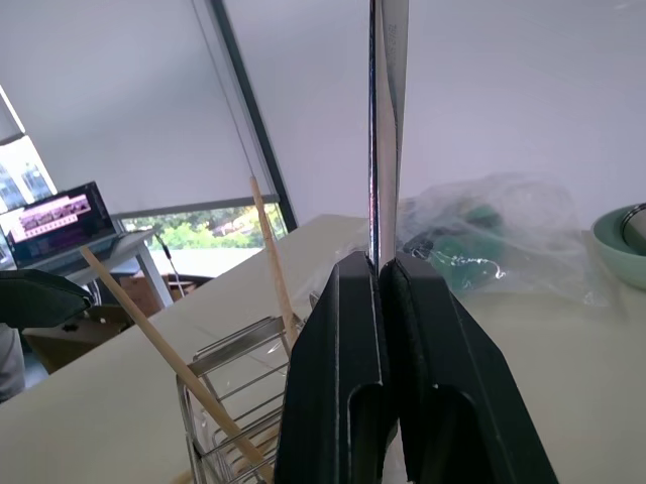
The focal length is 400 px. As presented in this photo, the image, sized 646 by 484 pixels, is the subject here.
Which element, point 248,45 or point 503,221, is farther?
point 248,45

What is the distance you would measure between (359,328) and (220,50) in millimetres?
1216

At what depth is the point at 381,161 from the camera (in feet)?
0.274

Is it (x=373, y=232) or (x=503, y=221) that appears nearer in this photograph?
(x=373, y=232)

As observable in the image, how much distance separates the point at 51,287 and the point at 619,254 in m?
0.443

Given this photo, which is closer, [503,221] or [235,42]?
[503,221]

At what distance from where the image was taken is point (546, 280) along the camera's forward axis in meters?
0.410

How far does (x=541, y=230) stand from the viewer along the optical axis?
44.5 cm

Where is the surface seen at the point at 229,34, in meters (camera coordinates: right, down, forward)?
(-0.234, -0.547, 1.045)

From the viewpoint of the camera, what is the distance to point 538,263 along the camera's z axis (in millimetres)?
424

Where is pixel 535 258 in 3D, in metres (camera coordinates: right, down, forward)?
(0.234, 0.018, 0.428)

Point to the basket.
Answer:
(225, 402)

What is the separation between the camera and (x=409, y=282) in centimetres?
7.5

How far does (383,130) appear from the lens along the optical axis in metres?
0.084

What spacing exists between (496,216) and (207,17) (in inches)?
39.25

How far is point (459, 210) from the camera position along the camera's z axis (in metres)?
0.487

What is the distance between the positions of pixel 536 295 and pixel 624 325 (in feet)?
0.254

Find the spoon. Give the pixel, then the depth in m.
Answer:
[389, 120], 0.084 m

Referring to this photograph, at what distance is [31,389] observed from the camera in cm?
56.8
